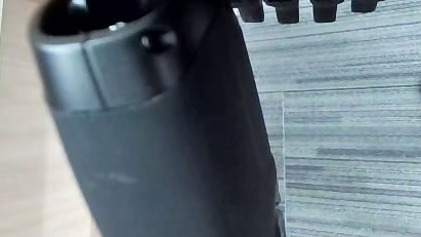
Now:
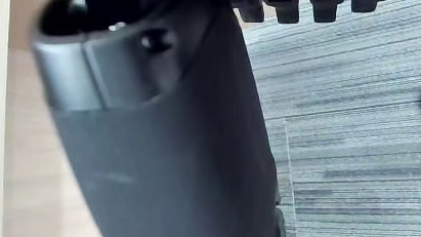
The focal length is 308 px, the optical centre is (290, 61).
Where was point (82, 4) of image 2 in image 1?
on the gripper
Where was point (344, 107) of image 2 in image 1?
[344, 86]
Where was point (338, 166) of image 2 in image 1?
[332, 144]
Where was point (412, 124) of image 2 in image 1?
[410, 108]
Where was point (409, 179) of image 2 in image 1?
[401, 161]
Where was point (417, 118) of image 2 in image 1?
[416, 102]
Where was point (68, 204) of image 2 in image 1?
[53, 161]
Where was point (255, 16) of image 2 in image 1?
on the gripper
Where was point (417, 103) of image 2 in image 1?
[418, 87]
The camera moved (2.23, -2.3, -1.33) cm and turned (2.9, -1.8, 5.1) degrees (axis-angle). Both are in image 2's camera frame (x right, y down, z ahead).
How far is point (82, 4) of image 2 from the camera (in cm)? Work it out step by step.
Same point in image 1: it moves with the camera, so can't triangulate
Depth ≈ 5.4 cm
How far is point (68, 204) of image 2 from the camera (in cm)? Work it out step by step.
Same point in image 1: (53, 161)
Lens distortion: small
Corrected for the turn = (53, 161) rotated by (-2.9, 1.8, -5.1) degrees = (74, 196)
Disparity in y = 196 − 204 = -8 px, too small to triangulate
Depth ≈ 66.4 cm
